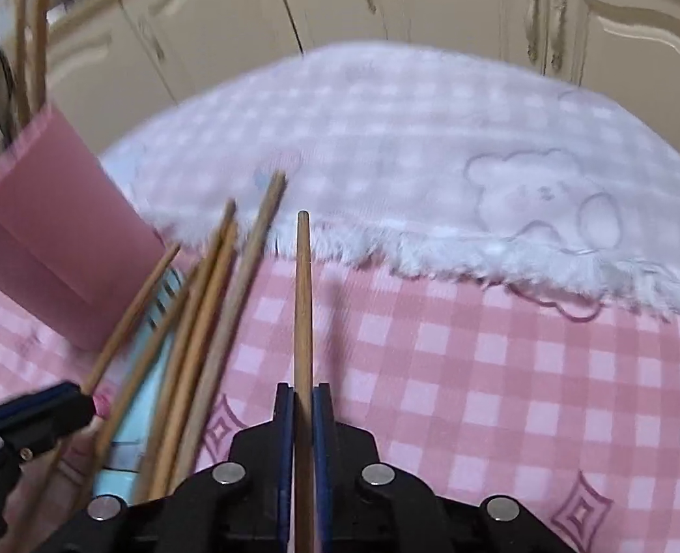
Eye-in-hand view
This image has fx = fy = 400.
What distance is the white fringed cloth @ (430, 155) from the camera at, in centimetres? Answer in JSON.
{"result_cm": 20.6}
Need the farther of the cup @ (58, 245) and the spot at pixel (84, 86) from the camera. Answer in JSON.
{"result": "spot at pixel (84, 86)"}
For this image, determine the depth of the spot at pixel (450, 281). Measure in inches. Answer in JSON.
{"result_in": 6.5}
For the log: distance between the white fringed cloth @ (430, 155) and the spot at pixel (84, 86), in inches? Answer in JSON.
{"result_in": 39.1}
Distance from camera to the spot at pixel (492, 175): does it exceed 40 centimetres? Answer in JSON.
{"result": false}
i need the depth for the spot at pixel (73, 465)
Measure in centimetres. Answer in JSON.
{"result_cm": 14.9}
